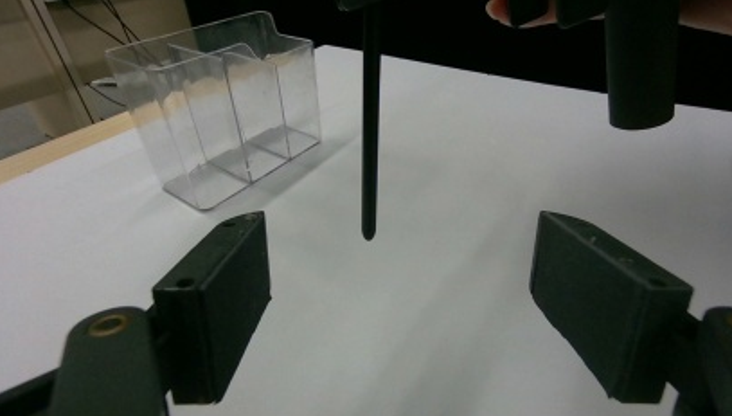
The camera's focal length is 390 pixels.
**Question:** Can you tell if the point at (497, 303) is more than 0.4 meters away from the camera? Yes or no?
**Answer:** no

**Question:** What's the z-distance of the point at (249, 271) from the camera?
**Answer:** about 0.084 meters

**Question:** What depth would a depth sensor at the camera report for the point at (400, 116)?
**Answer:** about 0.391 meters

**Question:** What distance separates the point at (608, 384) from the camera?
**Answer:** about 0.072 meters

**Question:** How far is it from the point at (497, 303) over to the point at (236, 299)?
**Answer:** about 0.169 meters

